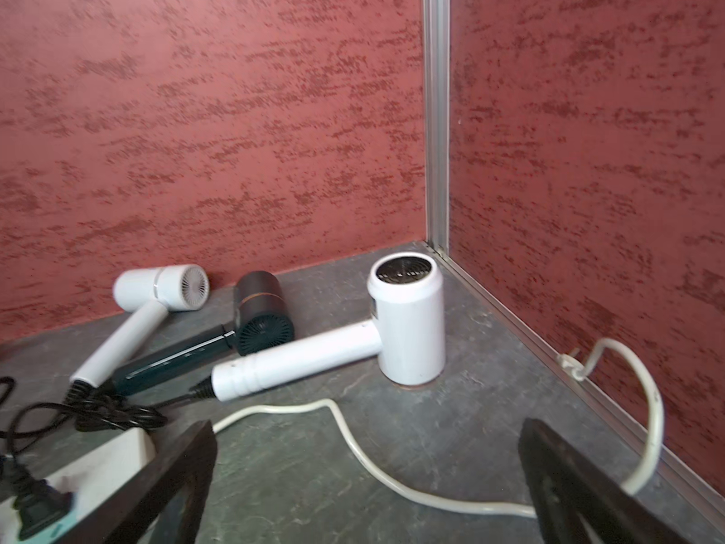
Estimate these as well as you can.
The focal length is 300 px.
> Need the farther of pixel (363, 148) and pixel (294, 348) from the camera.
pixel (363, 148)
> Which would the camera see as farther away: pixel (442, 202) or pixel (269, 441)?
pixel (442, 202)
> What's the spatial distance between pixel (442, 202) and pixel (534, 281), in centimetres? A rough figure will do.
24
> i need the depth for pixel (272, 27)
Measure in centimetres. A rough figure will do.
42
